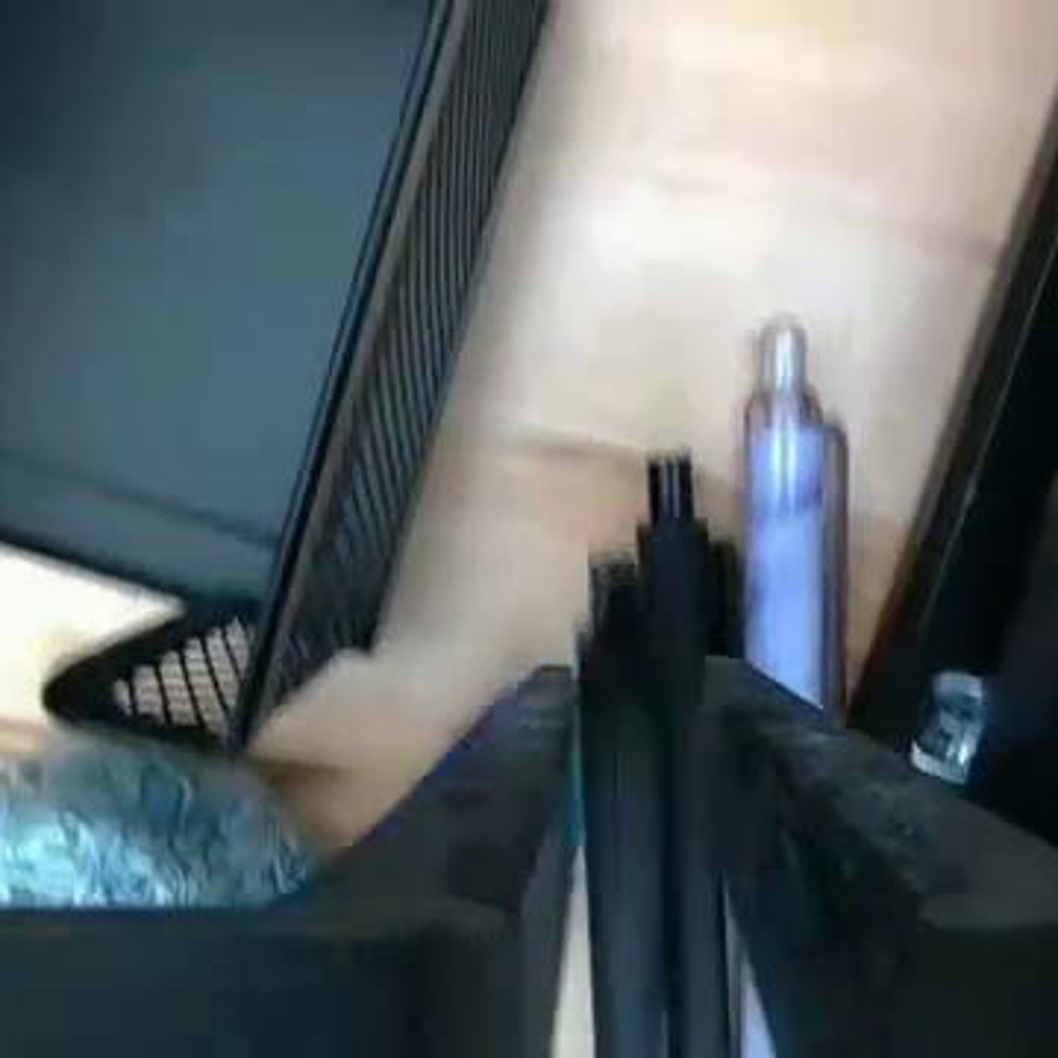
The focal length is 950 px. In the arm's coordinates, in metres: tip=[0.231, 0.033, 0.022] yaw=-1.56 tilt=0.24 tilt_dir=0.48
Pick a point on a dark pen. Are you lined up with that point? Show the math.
Dark pen: pixel (662, 636)
Where the gripper would land: (640, 642)
Offset right in the image ~ 0.003 m
Offset up in the image ~ 0.001 m
Image right, in the arm's axes = (cos(yaw), sin(yaw)) = (cos(-1.56), sin(-1.56)) = (0.011, -1.000)
Image up, in the arm's axes = (-sin(yaw), cos(yaw)) = (1.000, 0.011)
Move = offset right * image right + offset up * image up = 0.003 * (0.011, -1.000) + 0.001 * (1.000, 0.011) = (0.001, -0.003) m
Target = tip + move = (0.231, 0.033) + (0.001, -0.003) = (0.232, 0.030) m
Distance to move = sqrt(0.001**2 + (-0.003)**2) = 0.003 m
Lined up (within 0.02 m)? 0.003 < 0.02, so yes
